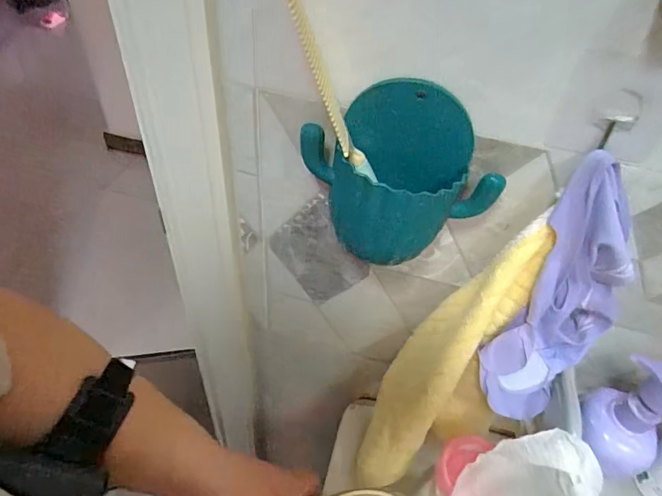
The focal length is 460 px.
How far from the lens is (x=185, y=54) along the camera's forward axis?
1.037ft

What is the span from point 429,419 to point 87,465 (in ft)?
0.902

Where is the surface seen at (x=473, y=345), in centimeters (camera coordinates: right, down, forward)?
(11.2, 7.6, 35.8)

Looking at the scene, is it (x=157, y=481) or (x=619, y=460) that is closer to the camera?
(x=157, y=481)

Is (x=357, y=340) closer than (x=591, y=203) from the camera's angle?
No

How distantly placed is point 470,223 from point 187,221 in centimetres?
26.0

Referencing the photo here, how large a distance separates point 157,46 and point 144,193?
0.155 metres

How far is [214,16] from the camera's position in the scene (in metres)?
0.284

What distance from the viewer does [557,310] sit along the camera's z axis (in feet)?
1.091

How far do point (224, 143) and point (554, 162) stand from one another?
0.806ft

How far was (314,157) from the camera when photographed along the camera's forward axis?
0.330 m

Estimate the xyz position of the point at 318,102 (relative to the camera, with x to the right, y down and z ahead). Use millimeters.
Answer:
(-9, -101, 317)

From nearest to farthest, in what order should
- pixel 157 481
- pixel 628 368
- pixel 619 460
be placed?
pixel 157 481
pixel 619 460
pixel 628 368

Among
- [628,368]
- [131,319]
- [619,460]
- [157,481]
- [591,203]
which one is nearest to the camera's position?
[591,203]

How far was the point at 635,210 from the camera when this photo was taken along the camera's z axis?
12.24 inches

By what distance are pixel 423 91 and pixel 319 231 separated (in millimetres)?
160

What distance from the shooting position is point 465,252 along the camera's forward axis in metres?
0.376

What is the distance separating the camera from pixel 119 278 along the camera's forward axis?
1.647 feet

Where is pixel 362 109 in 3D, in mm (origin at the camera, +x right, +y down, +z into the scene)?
(22, -93, 306)

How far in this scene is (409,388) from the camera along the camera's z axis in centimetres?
43.3

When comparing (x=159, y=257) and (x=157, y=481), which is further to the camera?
(x=159, y=257)

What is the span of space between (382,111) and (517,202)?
0.401 ft

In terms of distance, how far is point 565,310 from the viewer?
33.2 cm
